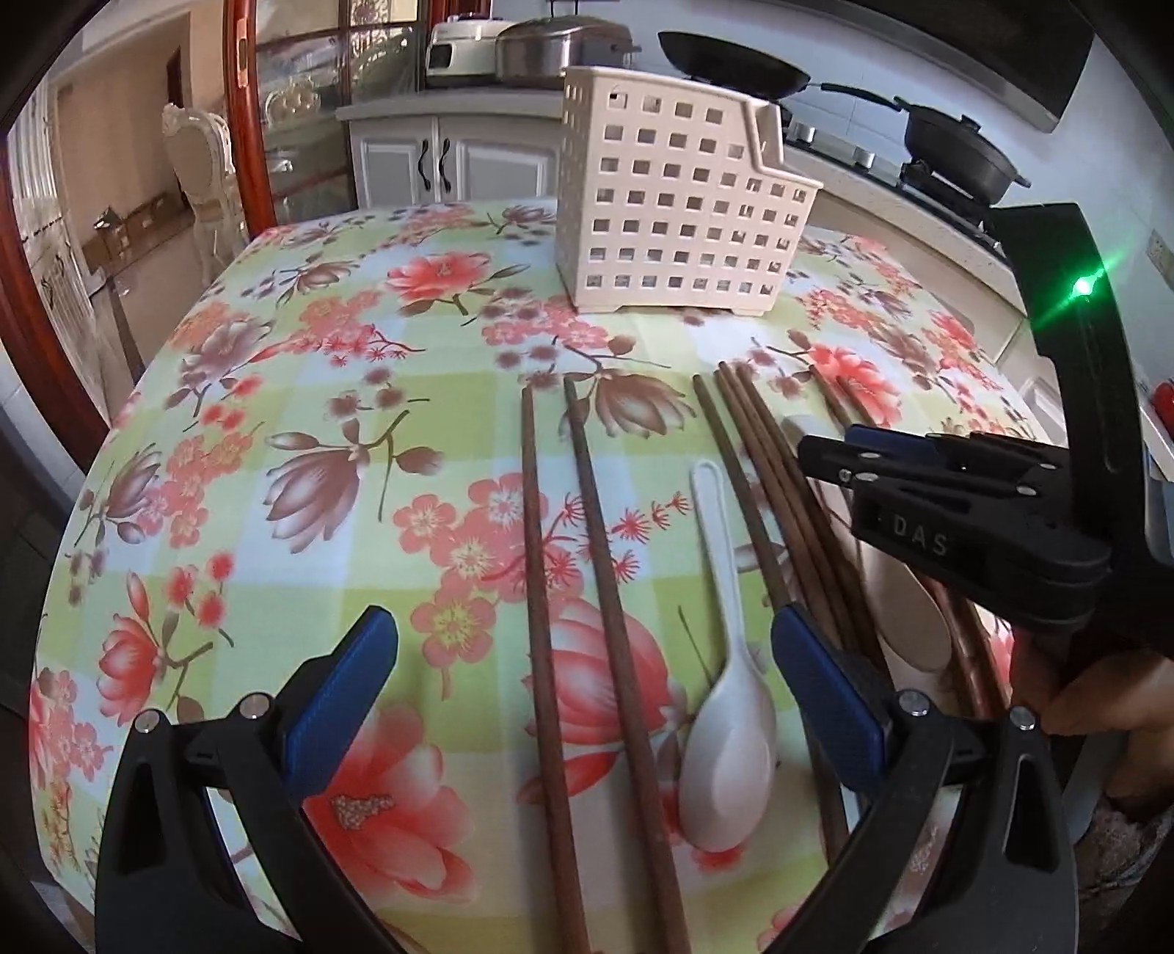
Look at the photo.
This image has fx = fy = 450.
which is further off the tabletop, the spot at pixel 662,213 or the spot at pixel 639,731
the spot at pixel 662,213
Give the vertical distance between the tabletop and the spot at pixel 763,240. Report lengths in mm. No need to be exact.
60 mm
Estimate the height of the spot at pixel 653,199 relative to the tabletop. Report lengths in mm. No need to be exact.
79 mm
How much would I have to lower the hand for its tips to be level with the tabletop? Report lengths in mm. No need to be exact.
25 mm
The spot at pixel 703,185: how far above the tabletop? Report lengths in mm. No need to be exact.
91 mm
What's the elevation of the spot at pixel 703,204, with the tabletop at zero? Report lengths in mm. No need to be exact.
79 mm
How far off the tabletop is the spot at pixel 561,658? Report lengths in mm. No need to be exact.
0 mm
